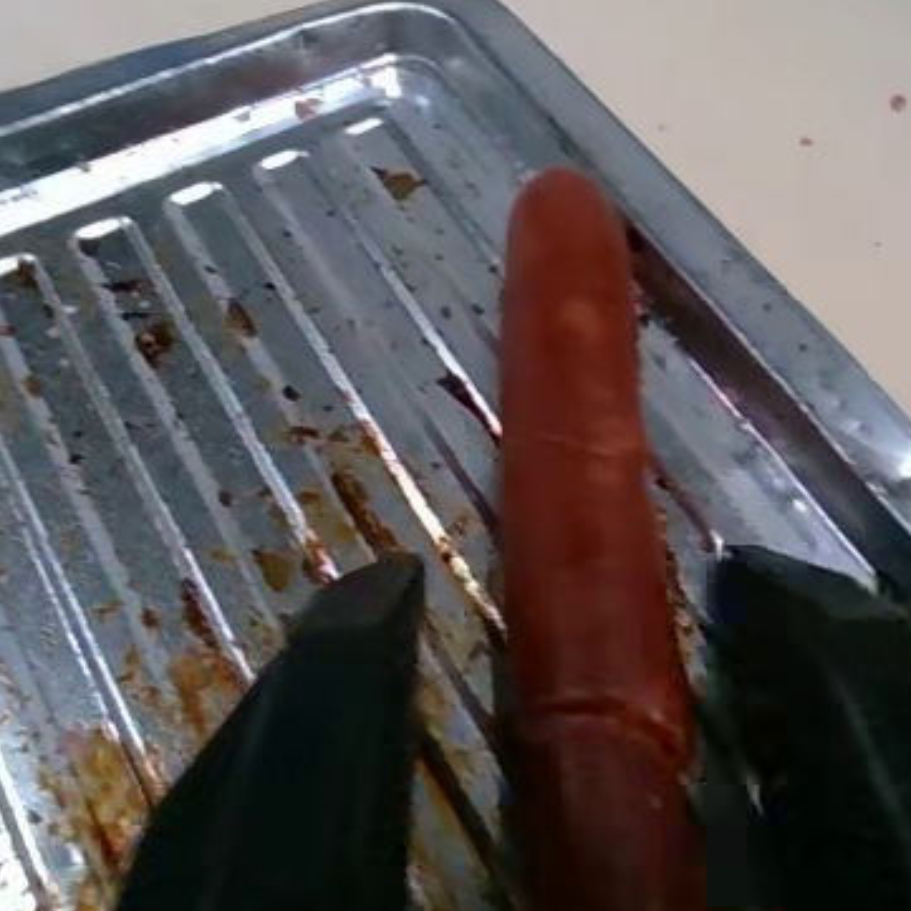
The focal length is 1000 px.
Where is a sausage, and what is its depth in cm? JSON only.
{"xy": [599, 735], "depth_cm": 8.9}
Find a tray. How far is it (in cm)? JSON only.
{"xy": [117, 344], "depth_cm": 12.9}
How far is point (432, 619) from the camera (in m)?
0.112
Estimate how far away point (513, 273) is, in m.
0.120
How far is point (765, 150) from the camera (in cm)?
14.9
